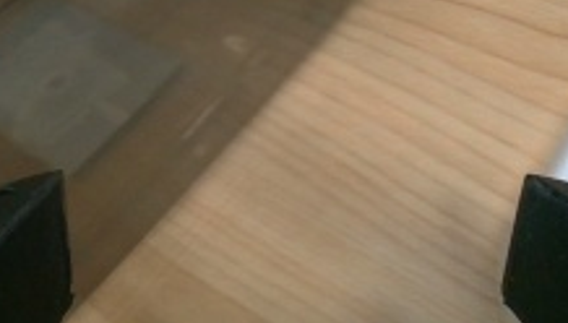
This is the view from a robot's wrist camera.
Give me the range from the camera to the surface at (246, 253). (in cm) 13.7
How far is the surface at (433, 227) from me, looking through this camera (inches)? 5.4
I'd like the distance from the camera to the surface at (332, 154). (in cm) 15.2
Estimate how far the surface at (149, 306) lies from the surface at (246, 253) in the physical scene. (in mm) 26
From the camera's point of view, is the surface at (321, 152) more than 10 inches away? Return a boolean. False
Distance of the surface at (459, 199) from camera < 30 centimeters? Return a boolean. True
